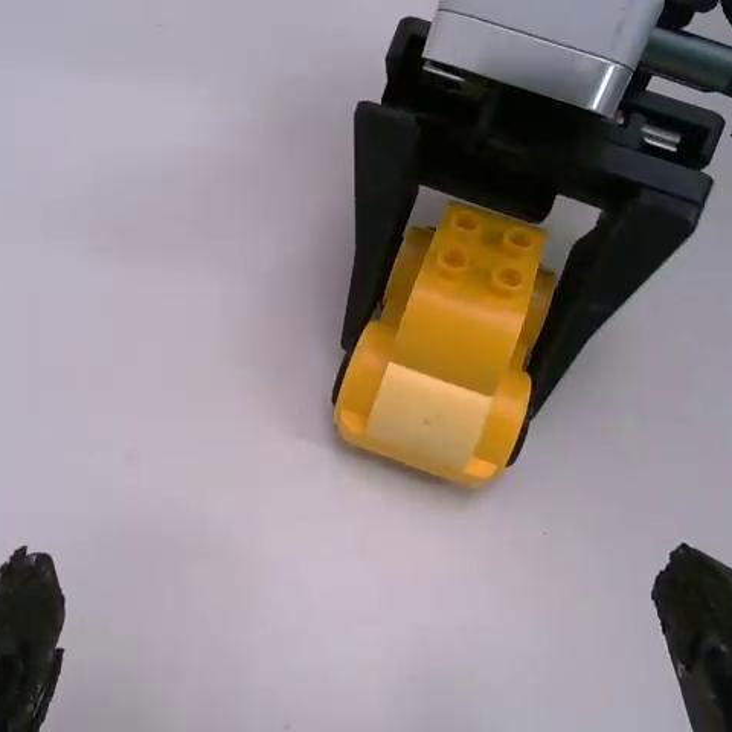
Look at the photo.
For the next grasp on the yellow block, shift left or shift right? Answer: Right
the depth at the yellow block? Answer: 6.8 inches
